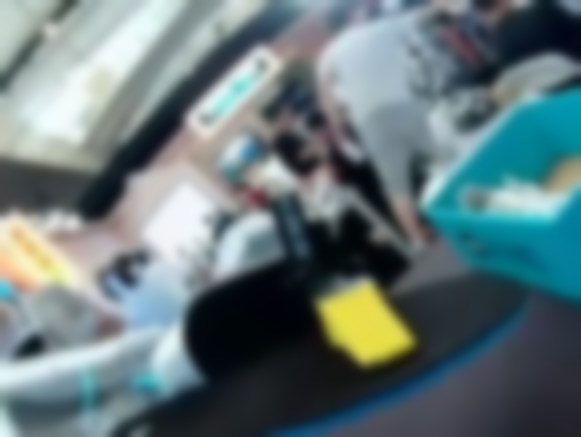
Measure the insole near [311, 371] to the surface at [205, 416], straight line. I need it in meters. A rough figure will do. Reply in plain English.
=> It comes to 0.05 meters.
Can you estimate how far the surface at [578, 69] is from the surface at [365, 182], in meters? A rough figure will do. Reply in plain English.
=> Somewhere around 1.70 meters.
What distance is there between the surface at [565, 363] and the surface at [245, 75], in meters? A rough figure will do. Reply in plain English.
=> Just about 7.27 meters.
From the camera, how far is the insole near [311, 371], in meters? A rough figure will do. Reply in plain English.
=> Roughly 0.18 meters.
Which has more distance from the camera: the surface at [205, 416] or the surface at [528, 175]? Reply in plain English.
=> The surface at [528, 175] is further away.
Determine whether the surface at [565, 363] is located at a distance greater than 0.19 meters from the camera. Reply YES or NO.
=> YES
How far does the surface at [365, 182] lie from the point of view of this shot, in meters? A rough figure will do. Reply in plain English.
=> Maybe 2.97 meters.
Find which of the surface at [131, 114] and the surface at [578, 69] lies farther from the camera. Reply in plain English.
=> It's the surface at [131, 114].
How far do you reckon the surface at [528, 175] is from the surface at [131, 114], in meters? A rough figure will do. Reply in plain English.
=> About 7.27 meters, straight-line.
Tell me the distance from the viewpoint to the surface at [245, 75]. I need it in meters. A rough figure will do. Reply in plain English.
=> The depth is 7.14 meters.
